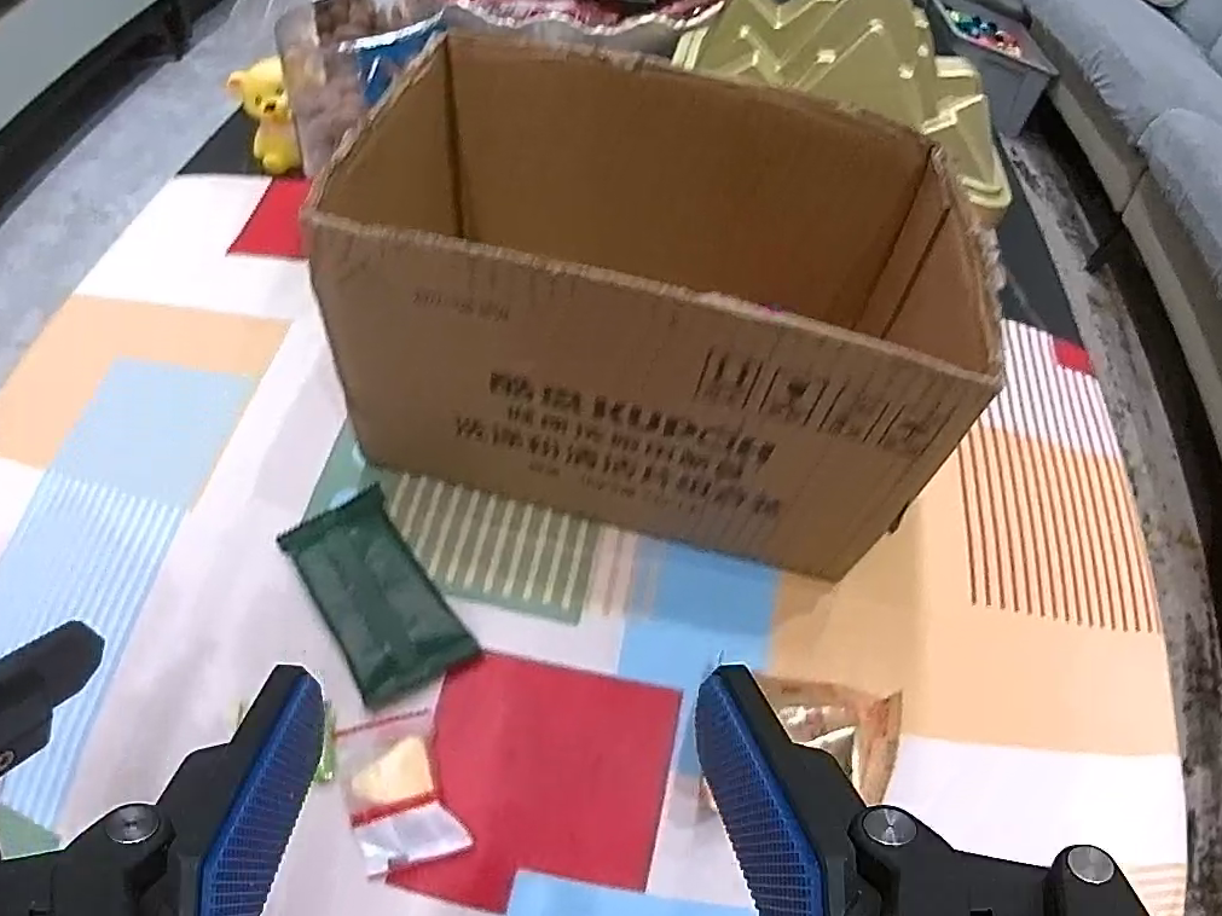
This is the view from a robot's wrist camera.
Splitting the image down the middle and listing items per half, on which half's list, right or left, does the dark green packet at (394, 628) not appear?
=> Right.
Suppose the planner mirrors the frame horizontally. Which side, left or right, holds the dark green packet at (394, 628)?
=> Right.
